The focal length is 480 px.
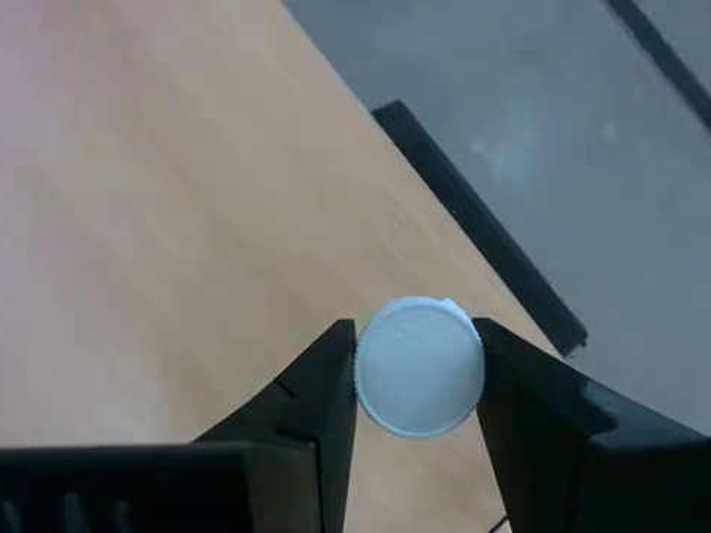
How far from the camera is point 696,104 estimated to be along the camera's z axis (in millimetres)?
1288

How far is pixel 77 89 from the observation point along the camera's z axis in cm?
17.3

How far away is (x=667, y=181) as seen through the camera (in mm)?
1206

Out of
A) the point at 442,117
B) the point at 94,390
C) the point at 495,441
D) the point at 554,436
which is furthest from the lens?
the point at 442,117

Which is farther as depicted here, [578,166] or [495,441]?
[578,166]

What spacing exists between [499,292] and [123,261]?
0.135m

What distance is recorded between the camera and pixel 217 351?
168mm

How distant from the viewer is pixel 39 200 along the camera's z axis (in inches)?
6.62

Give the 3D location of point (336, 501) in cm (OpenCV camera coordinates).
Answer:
(-0.3, 3.8, 7.7)

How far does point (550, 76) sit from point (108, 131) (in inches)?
49.68

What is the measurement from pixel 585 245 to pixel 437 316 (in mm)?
1211

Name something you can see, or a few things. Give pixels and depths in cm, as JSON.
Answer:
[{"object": "white cap", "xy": [418, 367], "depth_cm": 9.1}]

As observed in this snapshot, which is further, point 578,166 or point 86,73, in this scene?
point 578,166

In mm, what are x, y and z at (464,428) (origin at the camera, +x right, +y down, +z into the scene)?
(40, 59, 173)

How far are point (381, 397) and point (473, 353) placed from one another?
2.0cm

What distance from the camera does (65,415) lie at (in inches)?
6.38

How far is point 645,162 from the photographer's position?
1204 millimetres

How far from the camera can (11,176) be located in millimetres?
168
